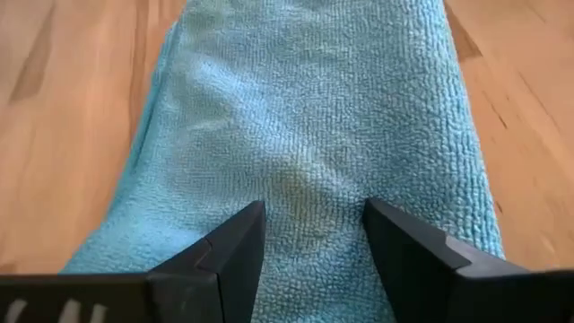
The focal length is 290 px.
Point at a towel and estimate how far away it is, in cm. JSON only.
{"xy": [308, 117], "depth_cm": 12.6}
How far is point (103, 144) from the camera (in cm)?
15.4
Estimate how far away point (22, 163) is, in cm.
16.7
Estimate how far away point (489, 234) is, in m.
0.087
